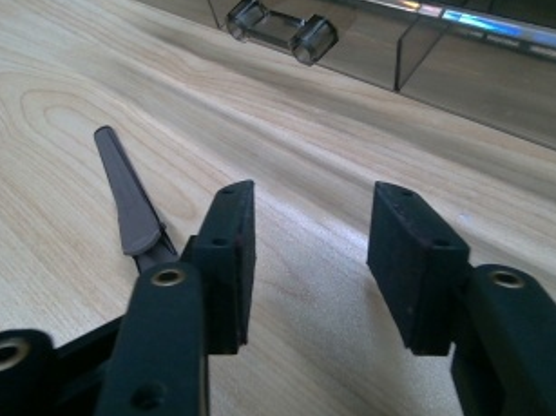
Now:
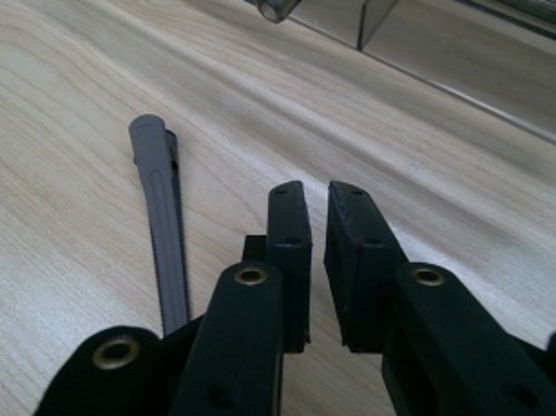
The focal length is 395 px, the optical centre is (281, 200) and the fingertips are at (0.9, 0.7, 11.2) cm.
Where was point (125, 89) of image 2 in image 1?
[164, 143]
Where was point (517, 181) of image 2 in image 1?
out of view
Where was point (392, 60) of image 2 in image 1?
[434, 100]
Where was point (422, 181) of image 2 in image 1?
[475, 231]
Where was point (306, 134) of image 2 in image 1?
[343, 183]
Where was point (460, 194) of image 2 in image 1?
[521, 245]
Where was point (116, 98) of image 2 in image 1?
[154, 152]
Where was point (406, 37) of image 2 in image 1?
[447, 81]
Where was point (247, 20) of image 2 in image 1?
[284, 80]
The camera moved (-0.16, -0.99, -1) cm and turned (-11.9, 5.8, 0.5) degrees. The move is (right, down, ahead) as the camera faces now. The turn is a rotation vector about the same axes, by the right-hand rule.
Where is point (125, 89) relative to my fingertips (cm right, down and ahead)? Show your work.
Match in image 1: (164, 143)
Lens distortion: small
Corrected for the turn = (164, 143) rotated by (11.9, -5.8, -0.5) degrees = (110, 53)
Disparity in y = 53 - 89 = -36 px
Pixels from centre = 53 - 200 = -147 px
Depth = (focal length * move down - pixels from centre * move ahead) / disparity = (395 * (-0.99) - (-147) * (-1)) / (-36) = (-391.05 - 147) / (-36) = -538.05 / (-36) = 14.9 cm
Right of the camera = (x - centre x) * depth / focal length = (125 - 281) * 14.9 / 395 = -5.9 cm
Down from the camera = (y - centre y) * depth / focal length = (89 - 200) * 14.9 / 395 = -4.2 cm
From the fingertips = (right, down, depth) - fingertips = (-5.9, -4.2, 14.9) - (0.9, 0.7, 11.2) = (-6.8, -4.9, 3.7) cm
Between the fingers? no
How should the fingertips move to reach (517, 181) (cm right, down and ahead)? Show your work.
Match in image 1: out of view, so can't triangulate
Depth by eye ~ 13.2 cm
Right of the camera = (x - centre x) * depth / focal length = (517 - 281) * 13.2 / 395 = 7.9 cm
Down from the camera = (y - centre y) * depth / focal length = (181 - 200) * 13.2 / 395 = -0.6 cm
From the fingertips = (right, down, depth) - fingertips = (7.9, -0.6, 13.2) - (0.9, 0.7, 11.2) = (7.0, -1.3, 2.0) cm
Between the fingers? no
